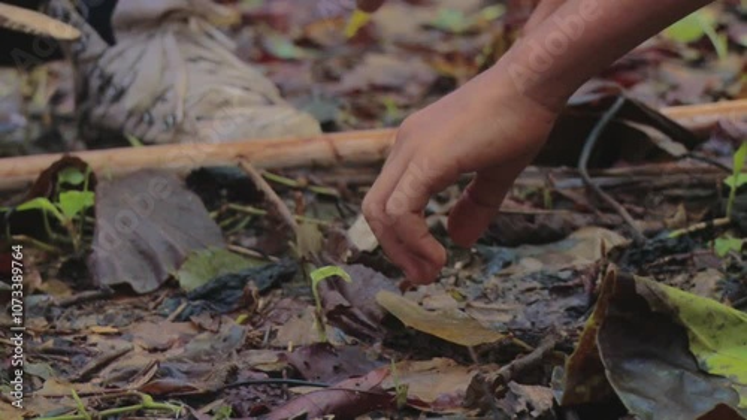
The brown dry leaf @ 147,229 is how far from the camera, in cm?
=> around 122.4 centimeters
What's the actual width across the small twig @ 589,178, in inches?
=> around 0.2 inches
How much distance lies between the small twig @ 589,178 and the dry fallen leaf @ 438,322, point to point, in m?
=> around 0.314 meters
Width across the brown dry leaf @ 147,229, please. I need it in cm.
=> around 7.3 centimeters
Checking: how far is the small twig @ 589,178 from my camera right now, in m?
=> around 1.320 meters
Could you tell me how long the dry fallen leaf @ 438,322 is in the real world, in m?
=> around 0.075 meters
